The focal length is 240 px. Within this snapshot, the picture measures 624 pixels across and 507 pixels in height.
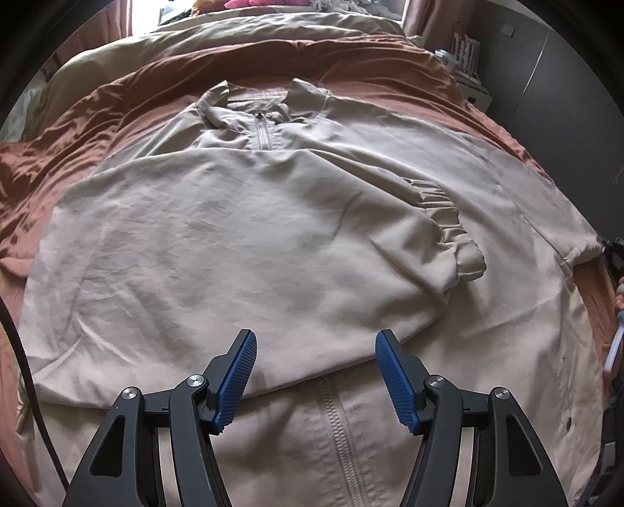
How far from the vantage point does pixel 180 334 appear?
131 millimetres

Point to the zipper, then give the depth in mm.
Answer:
(339, 429), 112 mm

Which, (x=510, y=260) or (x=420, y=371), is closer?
(x=420, y=371)

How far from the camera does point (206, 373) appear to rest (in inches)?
3.12

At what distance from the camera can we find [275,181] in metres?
0.20

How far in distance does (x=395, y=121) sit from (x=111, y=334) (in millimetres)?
415

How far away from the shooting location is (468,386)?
12.3 centimetres

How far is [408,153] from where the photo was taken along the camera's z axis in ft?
0.82

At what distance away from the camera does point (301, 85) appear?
11.26 inches

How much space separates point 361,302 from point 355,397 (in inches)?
2.34

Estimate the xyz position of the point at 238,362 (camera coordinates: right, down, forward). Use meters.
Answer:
(-0.031, 0.038, 0.091)

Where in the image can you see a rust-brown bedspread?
(78, 129)

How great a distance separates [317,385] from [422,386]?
6.9 cm

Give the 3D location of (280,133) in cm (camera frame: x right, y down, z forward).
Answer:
(-3.7, -16.0, 24.9)

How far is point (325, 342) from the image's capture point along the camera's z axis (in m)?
0.14

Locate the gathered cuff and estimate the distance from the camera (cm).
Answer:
[452, 230], 16.8 cm

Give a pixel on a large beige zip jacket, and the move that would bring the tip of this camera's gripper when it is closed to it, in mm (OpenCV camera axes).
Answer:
(242, 242), offset (-51, -55, 39)

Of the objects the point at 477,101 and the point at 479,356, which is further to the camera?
the point at 477,101

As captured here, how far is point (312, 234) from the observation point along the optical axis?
0.18 meters

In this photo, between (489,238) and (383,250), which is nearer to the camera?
(383,250)

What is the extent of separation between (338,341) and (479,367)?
0.348 ft
